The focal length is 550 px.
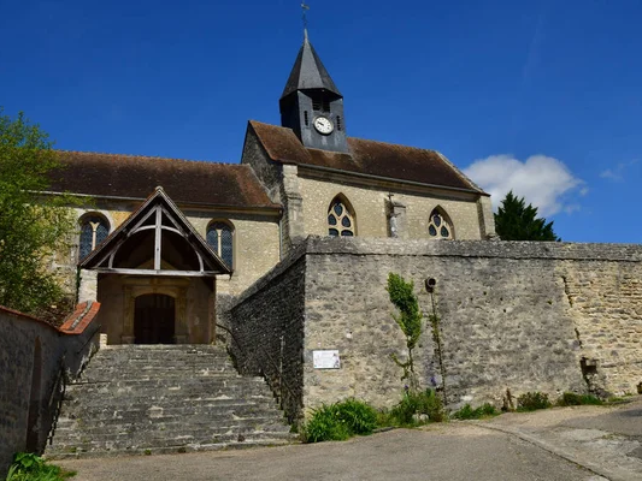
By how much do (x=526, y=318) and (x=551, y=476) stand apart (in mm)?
6753

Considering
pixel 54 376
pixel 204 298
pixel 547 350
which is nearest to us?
pixel 54 376

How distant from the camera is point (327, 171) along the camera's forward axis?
936 inches

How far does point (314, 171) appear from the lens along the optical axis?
77.9 ft

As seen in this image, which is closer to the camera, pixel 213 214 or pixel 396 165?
pixel 213 214

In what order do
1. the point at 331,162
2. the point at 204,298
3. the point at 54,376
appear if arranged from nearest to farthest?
the point at 54,376 < the point at 204,298 < the point at 331,162

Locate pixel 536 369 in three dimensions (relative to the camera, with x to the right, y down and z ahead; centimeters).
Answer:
(487, 292, 1243)

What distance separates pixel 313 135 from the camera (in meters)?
26.9

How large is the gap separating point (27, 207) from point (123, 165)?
8.21 metres

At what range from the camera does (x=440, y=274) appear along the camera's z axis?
41.1 feet

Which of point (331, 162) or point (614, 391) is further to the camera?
point (331, 162)

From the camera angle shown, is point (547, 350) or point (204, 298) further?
point (204, 298)

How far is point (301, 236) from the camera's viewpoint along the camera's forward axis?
2184cm

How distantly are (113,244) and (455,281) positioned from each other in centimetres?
984

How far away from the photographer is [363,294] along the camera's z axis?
468 inches

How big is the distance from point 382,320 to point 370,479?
5001 mm

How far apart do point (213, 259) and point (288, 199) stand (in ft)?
20.4

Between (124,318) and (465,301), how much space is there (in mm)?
12365

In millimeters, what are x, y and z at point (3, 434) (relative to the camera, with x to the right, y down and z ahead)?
(-4292, 2626, 7539)

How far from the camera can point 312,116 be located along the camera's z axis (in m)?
27.5

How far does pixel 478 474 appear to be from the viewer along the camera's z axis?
22.2 feet

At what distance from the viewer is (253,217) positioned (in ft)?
74.3

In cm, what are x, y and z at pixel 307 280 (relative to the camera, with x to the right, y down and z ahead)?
(-28, 85, 1162)
